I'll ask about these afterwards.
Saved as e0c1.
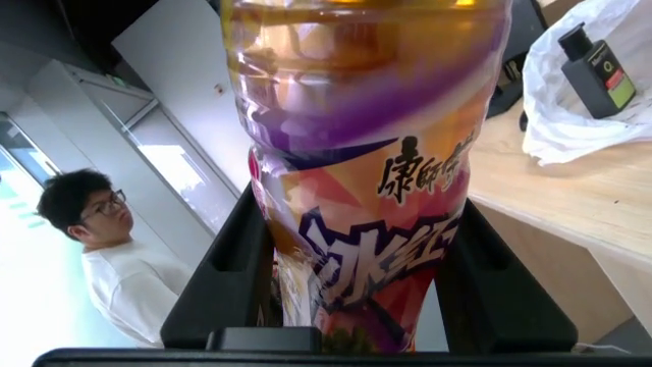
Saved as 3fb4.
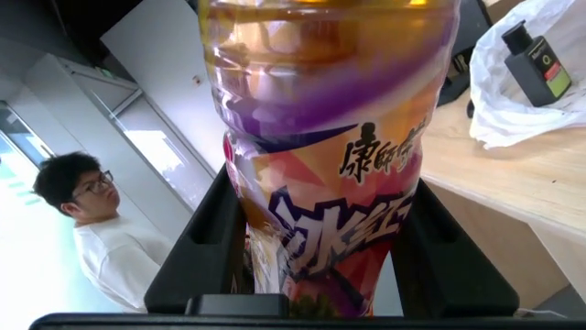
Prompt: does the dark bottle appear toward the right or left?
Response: right

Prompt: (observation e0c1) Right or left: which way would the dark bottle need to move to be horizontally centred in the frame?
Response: left

